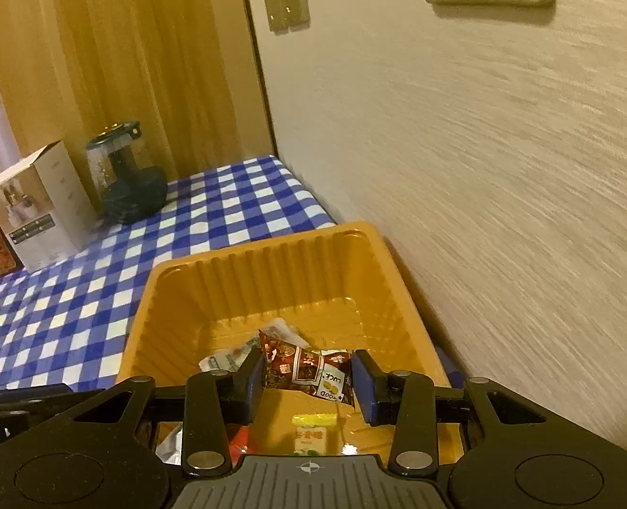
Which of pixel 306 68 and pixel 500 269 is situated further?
pixel 306 68

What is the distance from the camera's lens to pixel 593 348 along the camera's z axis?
0.124 meters

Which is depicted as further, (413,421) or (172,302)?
(172,302)

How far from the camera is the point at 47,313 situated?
0.401m

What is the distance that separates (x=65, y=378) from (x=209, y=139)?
509 millimetres

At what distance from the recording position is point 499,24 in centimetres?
12.2

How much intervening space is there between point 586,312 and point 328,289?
9.41 inches

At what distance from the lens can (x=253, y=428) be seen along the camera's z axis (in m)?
0.239

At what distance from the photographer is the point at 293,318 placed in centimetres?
33.0

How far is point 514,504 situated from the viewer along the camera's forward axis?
0.039 metres

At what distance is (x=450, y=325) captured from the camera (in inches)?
10.21

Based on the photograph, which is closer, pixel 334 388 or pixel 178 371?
pixel 334 388

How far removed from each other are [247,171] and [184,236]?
21.4cm

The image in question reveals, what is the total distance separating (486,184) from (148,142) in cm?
62.2

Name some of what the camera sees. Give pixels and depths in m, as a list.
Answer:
- dark red printed snack packet (306, 367): 0.134 m
- little yellow-topped candy (313, 433): 0.220 m

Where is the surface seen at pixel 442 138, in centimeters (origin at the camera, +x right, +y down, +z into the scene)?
(8.0, -7.3, 20.4)

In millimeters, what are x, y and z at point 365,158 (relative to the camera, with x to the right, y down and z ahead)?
(49, -91, 326)

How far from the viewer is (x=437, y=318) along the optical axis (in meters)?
0.277
